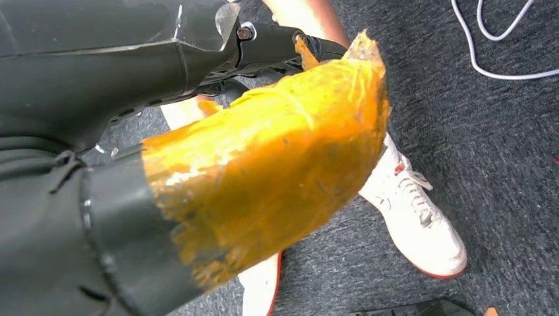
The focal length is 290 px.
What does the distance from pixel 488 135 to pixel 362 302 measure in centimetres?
37.2

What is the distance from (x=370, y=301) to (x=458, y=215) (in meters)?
0.22

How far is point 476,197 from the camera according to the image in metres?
0.47

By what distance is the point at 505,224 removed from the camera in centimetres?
44.9

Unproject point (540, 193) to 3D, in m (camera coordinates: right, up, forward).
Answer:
(0.405, -0.059, 0.438)

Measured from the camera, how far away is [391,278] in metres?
0.51

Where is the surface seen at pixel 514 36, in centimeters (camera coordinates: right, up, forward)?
(41.9, 21.3, 50.3)

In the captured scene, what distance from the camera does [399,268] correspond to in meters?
0.51

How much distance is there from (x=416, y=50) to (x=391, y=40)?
0.196ft

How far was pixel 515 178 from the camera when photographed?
457mm

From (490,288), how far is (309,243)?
1.014 feet

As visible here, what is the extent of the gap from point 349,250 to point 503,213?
0.26 m

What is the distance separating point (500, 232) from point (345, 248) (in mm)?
255

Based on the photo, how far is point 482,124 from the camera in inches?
19.52

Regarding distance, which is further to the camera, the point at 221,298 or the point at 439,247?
the point at 221,298

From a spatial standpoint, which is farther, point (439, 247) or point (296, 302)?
point (296, 302)

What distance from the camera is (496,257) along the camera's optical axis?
1.460ft

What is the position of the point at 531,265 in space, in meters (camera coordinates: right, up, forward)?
(0.379, -0.166, 0.425)

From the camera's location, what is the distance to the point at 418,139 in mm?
540

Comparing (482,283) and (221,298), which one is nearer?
(482,283)

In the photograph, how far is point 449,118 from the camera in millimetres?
523
